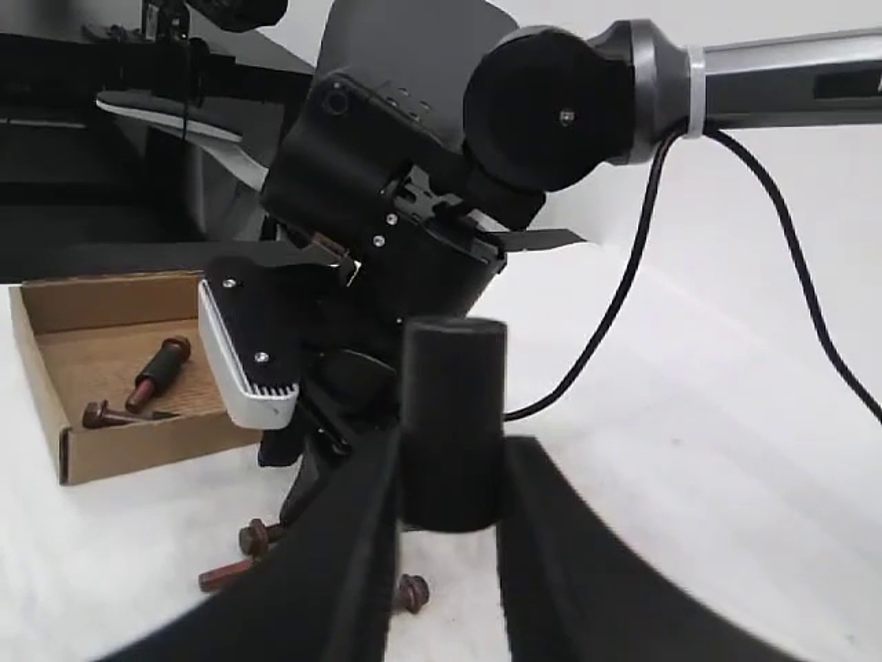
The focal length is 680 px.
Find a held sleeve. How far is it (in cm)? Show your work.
Position in the image: (452, 388)
Edges: (449, 531), (454, 319)
Size in pixels = sqrt((454 - 449)^2 + (531 - 319)^2) = 212 px
Actual size ≈ 3.5 cm
Distance from the camera = focal length * actual size / size in pixels = 680 * 3.5 / 212 = 11.2 cm
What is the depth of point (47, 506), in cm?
35.3
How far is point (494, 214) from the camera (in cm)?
29.6
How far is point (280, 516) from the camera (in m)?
0.36
